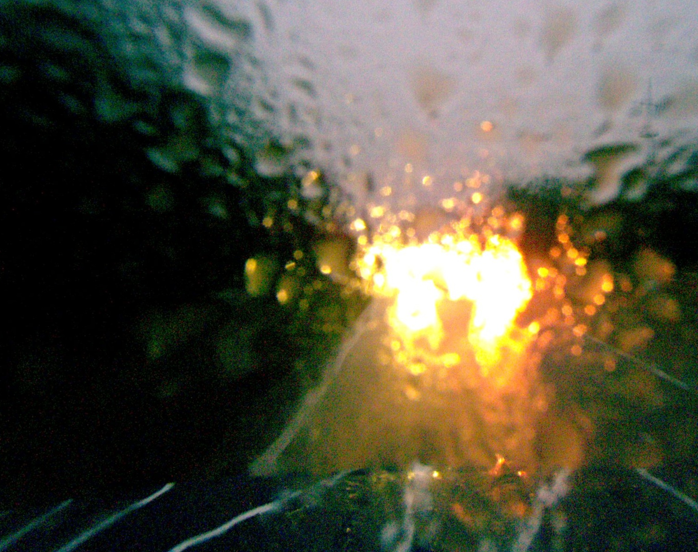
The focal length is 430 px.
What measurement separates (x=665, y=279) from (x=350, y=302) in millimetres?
12447

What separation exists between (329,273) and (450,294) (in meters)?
19.2

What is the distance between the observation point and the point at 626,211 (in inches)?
1299

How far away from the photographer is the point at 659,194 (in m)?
30.5

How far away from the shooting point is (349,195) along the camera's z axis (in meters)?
79.8

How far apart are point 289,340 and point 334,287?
35.8 feet

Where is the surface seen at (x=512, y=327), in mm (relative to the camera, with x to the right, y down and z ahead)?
(459, 146, 1149)

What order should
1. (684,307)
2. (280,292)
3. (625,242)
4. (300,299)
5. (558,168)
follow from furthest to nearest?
(558,168), (625,242), (280,292), (300,299), (684,307)

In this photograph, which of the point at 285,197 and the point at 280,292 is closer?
the point at 280,292

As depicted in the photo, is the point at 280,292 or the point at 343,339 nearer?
the point at 343,339

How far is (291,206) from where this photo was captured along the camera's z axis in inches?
1029

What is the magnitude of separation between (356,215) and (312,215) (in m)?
13.3

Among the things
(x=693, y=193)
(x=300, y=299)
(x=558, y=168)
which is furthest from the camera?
(x=558, y=168)

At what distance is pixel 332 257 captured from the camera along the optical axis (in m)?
34.6

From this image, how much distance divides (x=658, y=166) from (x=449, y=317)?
2846 centimetres

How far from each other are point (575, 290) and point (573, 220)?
41.3 m

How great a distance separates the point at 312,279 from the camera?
26058 mm

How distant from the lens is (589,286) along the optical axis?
1370cm

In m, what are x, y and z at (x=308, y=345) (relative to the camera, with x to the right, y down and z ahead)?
(-0.70, 1.26, 8.11)

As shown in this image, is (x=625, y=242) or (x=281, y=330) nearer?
(x=281, y=330)

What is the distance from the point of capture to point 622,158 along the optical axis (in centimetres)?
3123

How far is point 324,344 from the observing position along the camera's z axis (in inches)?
326

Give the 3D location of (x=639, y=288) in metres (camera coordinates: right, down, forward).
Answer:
(9.30, 0.44, 12.42)
